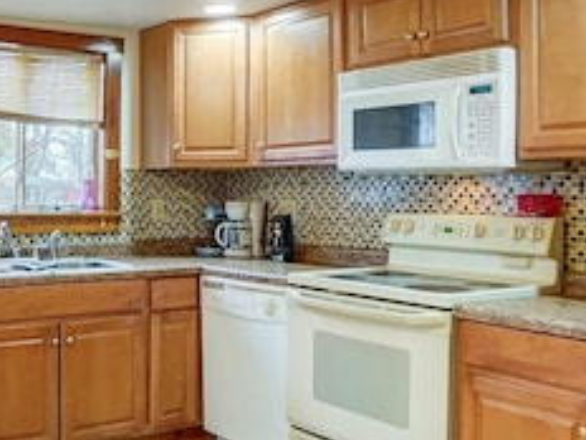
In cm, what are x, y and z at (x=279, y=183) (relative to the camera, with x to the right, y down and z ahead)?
(-10, -20, 415)

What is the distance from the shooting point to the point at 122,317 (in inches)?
134

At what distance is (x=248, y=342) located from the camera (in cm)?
343

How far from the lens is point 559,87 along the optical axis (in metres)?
2.77

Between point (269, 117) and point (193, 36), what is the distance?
23.8 inches

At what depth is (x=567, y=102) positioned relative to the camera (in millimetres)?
2751

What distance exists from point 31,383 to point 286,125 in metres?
1.65

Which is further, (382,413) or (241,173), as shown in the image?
(241,173)

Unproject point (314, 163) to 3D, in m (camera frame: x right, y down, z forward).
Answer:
(0.07, -0.26, 3.59)

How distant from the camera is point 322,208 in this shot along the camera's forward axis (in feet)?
12.9

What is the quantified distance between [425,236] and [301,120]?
0.76 meters

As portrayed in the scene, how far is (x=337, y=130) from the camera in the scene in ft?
11.2

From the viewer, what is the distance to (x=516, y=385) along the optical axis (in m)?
2.51

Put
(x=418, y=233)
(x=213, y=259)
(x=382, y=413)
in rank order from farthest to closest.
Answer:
(x=213, y=259), (x=418, y=233), (x=382, y=413)

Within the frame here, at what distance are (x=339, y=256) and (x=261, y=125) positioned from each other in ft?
2.40

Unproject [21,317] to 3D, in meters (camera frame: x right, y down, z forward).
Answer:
(-1.14, 0.42, 3.08)

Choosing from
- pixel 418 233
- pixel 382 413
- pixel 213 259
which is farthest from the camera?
pixel 213 259

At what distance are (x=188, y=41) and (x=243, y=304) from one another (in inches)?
55.0

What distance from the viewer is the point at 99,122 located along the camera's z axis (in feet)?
13.2

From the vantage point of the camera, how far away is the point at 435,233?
10.8 ft

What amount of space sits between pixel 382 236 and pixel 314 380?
0.75 metres

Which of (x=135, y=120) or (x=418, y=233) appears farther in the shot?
(x=135, y=120)
